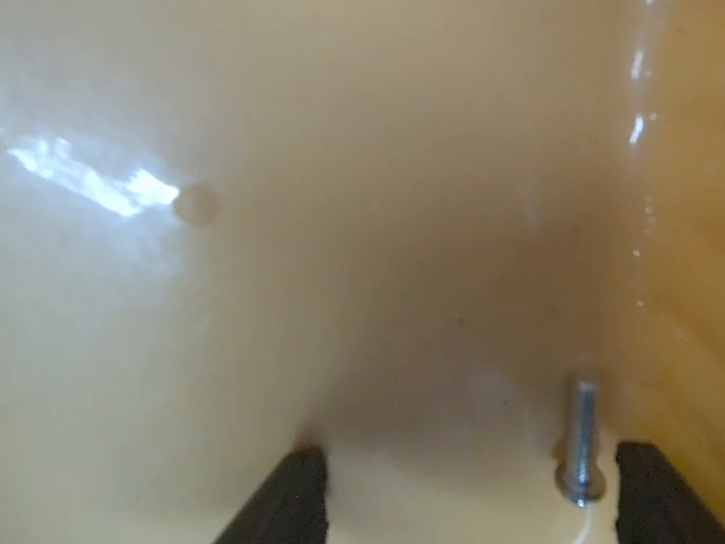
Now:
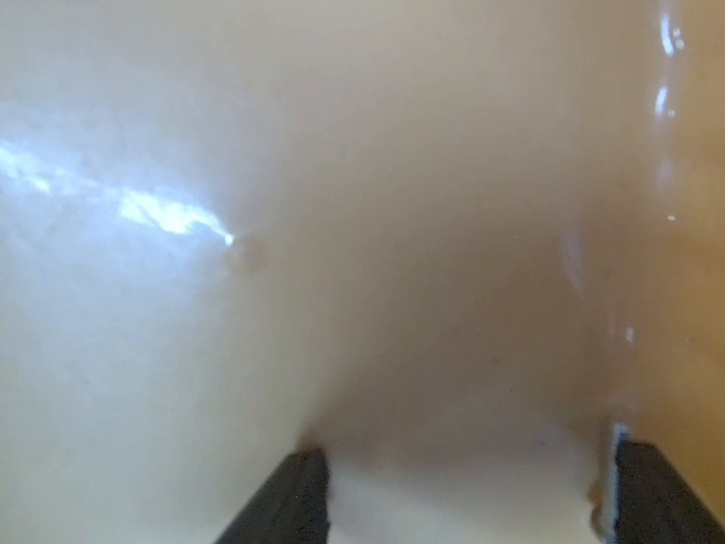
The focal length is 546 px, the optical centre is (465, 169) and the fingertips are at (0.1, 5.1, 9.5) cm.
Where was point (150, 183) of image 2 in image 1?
[91, 122]
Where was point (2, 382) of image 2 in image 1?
out of view
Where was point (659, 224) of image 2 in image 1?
[632, 185]
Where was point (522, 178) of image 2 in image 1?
[490, 135]
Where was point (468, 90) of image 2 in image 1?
[436, 41]
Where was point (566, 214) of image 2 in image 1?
[536, 170]
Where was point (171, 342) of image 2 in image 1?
[116, 297]
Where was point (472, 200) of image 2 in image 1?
[440, 156]
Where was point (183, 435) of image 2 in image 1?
[130, 396]
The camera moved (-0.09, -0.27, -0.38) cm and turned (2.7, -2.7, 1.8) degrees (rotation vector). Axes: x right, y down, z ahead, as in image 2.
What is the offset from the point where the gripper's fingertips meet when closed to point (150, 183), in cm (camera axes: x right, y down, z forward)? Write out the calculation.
In image 1: (91, 122)
Lens distortion: small, but non-square pixels can throw off triangulation
Depth ≈ 7.8 cm
Right of the camera = (x - centre x) · depth / focal length = (150 - 465) · 7.8 / 546 = -4.5 cm
Down from the camera = (y - centre y) · depth / focal length = (183 - 169) · 7.8 / 546 = 0.2 cm
Offset = (right, down, depth) - fingertips = (-4.5, 0.2, 7.8) - (0.1, 5.1, 9.5) = (-4.6, -4.9, -1.7) cm
Would the fingertips close on that exact spot? no
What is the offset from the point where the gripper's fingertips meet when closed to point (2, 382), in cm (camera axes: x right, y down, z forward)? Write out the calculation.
In image 1: out of view, so can't triangulate
Depth ≈ 8.3 cm
Right of the camera ≈ -7.1 cm
Down from the camera ≈ 3.0 cm
Offset = (right, down, depth) - fingertips = (-7.1, 3.0, 8.3) - (0.1, 5.1, 9.5) = (-7.2, -2.1, -1.2) cm
Would the fingertips close on that exact spot? no
